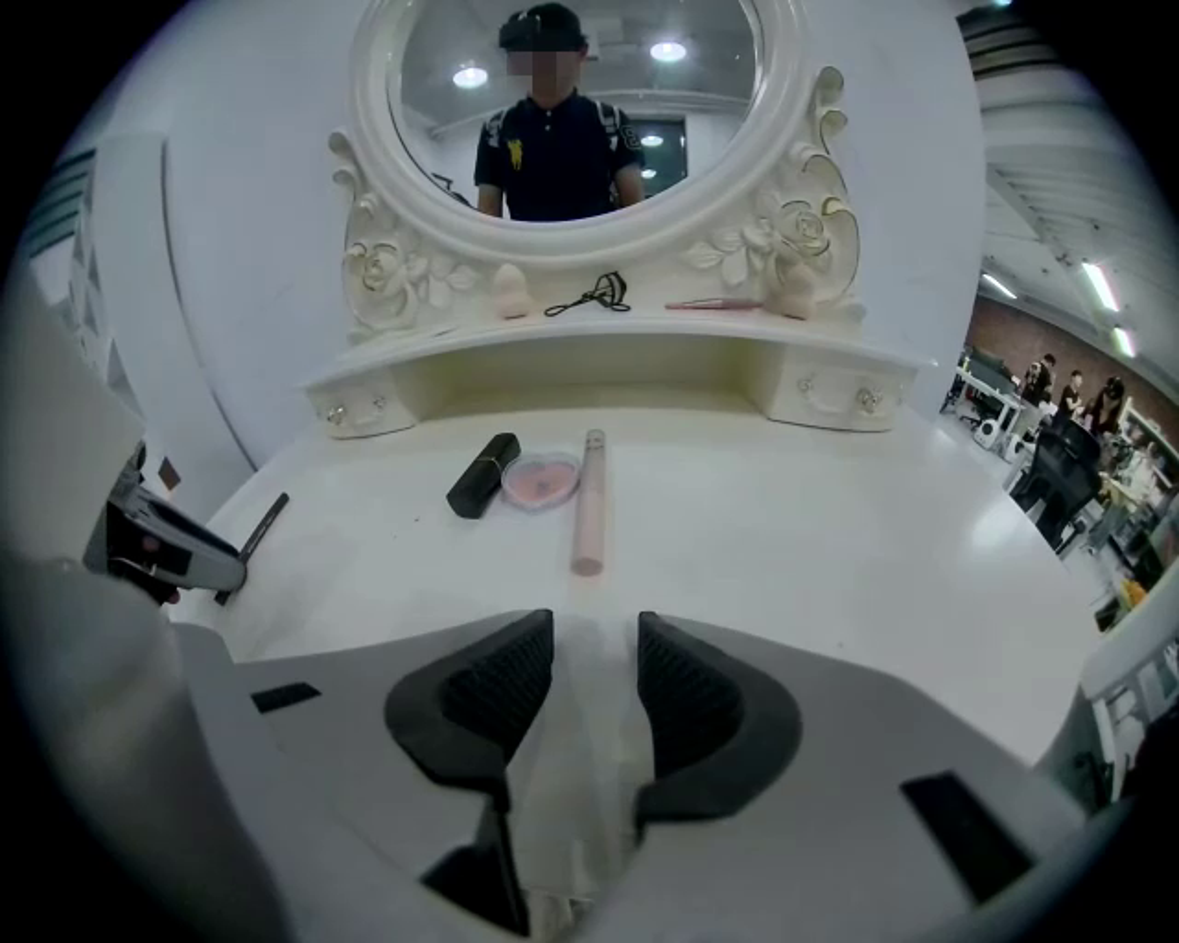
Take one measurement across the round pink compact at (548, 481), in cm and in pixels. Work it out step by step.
Physical span ≈ 5.0 cm
Endpoints: (501, 481), (577, 481)
Span in pixels = 577 − 501 = 76 px
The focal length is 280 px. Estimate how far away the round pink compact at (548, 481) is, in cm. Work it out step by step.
Depth = focal length × physical span / span in pixels = 280 × 5.0 / 76 = 18.4 cm
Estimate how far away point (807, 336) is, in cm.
17.2
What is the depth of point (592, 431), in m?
0.233
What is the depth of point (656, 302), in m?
0.277
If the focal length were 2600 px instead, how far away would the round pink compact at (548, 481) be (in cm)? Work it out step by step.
Depth = focal length × physical span / span in pixels = 2600 × 5.0 / 76 = 171.1 cm
